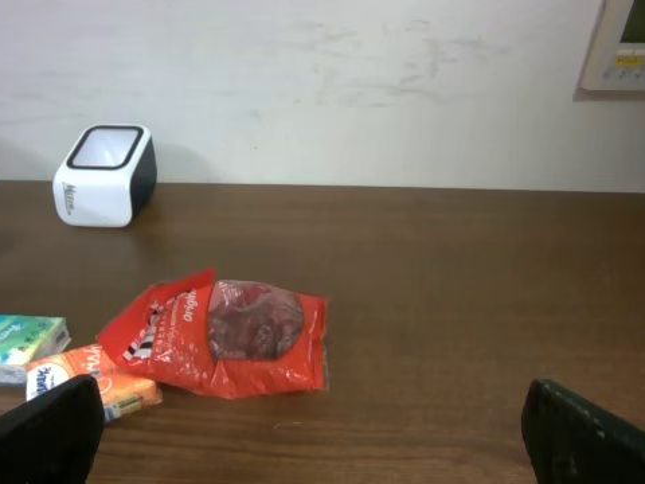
Camera-to-red bag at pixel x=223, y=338 range? In millimetres, please.
309 millimeters.
How far do the arm's fingertips sit from the packet at pixel x=131, y=391? In millimetres, please.
226 millimeters.
My fingers vs the red bag: how far apart, left to right? In millimetres, please.
Left: 63 millimeters.
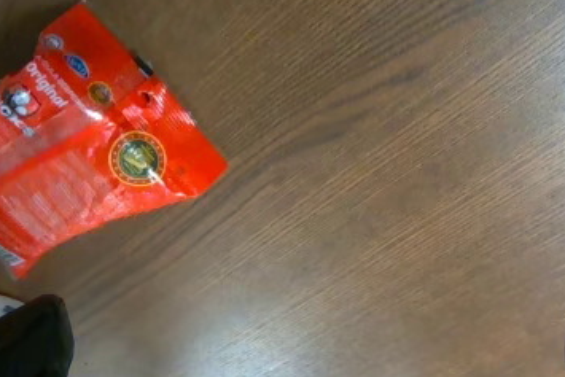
Camera-to-red snack bag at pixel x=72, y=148 range? In millimetres, please.
255 millimeters.
My fingers vs the red snack bag: how far apart, left to right? In millimetres, please.
Left: 122 millimeters.
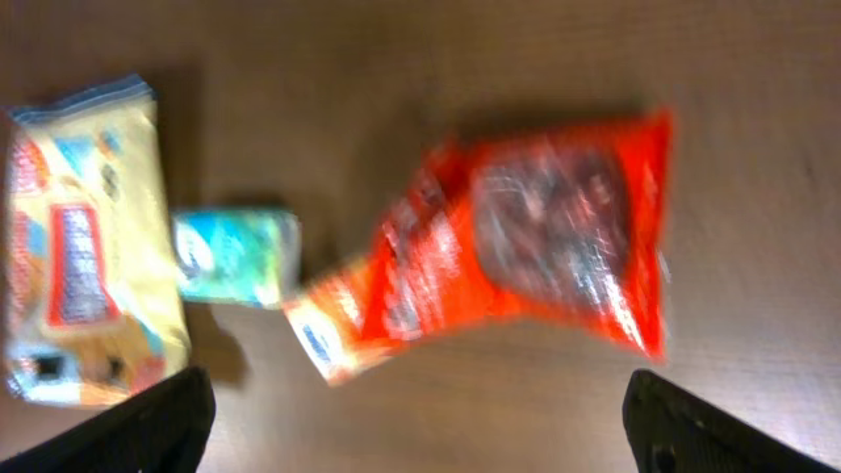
Camera-to-packet at pixel x=238, y=245 range? In millimetres, please.
253 millimeters.
My fingers vs the red foil snack bag at pixel x=518, y=231: how far apart, left to right? In millimetres, please.
Right: 47 millimeters.
